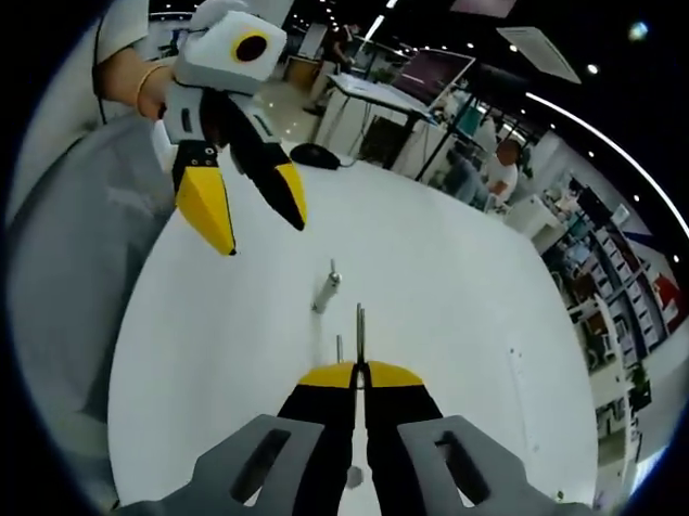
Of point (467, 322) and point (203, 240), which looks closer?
point (203, 240)

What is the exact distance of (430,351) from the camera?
0.880 ft

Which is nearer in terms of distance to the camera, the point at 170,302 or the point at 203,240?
the point at 170,302

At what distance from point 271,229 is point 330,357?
7.30 inches

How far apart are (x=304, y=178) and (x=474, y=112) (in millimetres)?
1681

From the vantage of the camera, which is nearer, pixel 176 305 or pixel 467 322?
pixel 176 305

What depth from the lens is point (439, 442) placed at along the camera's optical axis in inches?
1.71

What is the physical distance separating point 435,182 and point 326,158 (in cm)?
229.3

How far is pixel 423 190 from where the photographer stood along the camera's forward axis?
1.907 feet

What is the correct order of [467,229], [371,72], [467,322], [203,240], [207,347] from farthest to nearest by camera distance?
[371,72], [467,229], [467,322], [203,240], [207,347]

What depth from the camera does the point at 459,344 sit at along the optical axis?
0.293 meters

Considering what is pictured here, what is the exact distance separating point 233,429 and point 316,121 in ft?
10.940

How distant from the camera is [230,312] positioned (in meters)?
0.214

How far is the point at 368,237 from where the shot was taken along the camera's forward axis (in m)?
0.367

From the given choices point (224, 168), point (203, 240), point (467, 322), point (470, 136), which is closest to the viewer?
point (203, 240)

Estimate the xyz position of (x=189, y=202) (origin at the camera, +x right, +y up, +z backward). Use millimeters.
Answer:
(-78, 28, -94)

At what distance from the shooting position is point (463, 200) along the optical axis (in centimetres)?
187.4

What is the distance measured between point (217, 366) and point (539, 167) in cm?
586.4

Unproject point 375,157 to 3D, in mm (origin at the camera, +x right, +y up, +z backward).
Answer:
(351, 1151, -2443)

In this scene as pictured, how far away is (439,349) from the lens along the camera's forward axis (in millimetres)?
276

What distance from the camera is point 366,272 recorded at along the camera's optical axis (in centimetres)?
31.7

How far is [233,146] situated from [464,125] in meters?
1.860

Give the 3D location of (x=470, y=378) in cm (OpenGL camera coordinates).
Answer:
(17.7, -17.2, -25.8)
